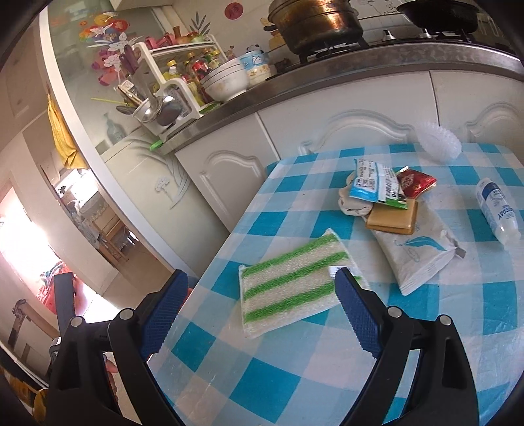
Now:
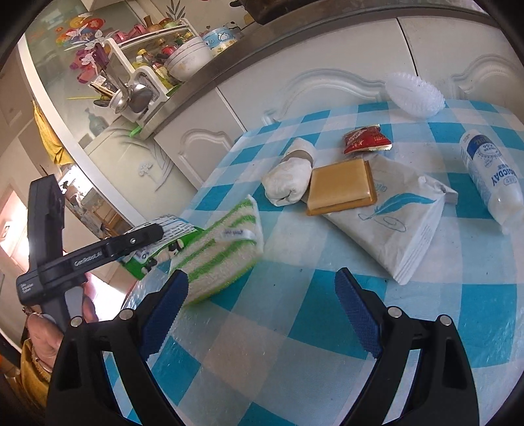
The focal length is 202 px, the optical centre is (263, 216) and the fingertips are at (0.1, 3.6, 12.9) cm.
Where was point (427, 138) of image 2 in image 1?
[450, 180]
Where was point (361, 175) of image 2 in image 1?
[409, 211]
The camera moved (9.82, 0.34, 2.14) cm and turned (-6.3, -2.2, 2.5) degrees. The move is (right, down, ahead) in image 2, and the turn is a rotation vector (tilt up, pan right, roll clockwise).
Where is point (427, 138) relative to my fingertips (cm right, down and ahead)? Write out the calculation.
Match in image 1: (450, 180)
Lens distortion: too large to triangulate
Estimated depth: about 16.8 cm
Right of the camera: about 19.7 cm
Down from the camera: about -9.5 cm
Offset = (right, down, depth) - fingertips = (19.7, -9.5, 16.8) - (0.1, 3.6, 12.9) = (19.6, -13.1, 3.9) cm
Would the fingertips close on that exact spot? no
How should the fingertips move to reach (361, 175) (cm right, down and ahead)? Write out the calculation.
Match in image 1: (409, 211)
Lens distortion: too large to triangulate
Estimated depth: about 15.6 cm
Right of the camera: about 8.4 cm
Down from the camera: about -3.5 cm
Offset = (right, down, depth) - fingertips = (8.4, -3.5, 15.6) - (0.1, 3.6, 12.9) = (8.3, -7.1, 2.7) cm
Would the fingertips close on that exact spot? no
